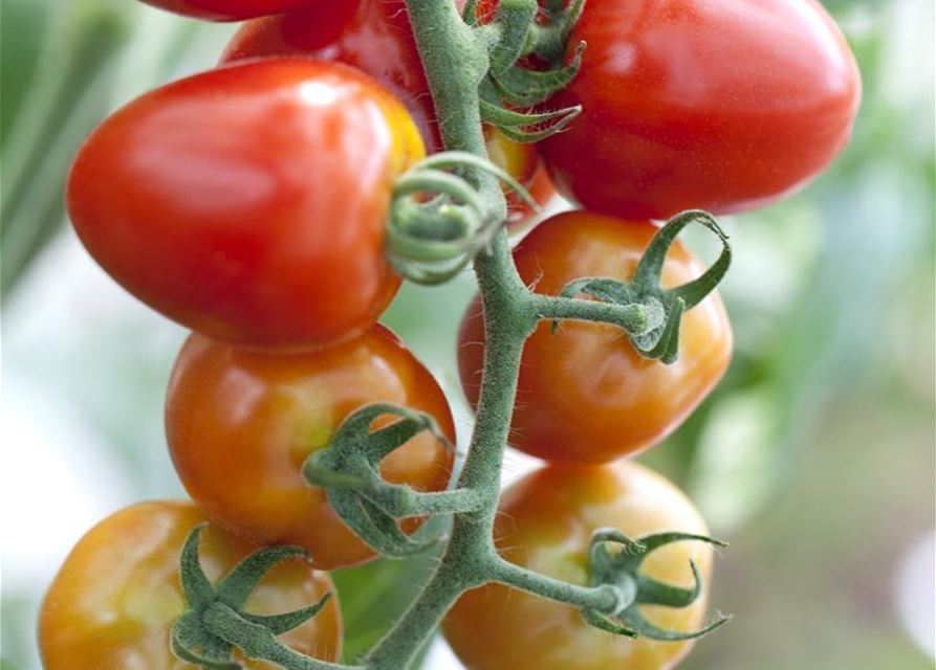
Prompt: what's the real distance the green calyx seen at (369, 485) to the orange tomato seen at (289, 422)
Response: 0.016 m

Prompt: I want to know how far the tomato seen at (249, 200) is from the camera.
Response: 0.230 m

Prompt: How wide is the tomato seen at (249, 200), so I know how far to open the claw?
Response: 0.035 m

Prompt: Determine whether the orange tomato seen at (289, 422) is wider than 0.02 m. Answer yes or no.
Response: Yes

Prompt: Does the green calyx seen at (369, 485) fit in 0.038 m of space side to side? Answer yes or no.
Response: Yes

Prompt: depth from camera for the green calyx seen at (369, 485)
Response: 0.250 m

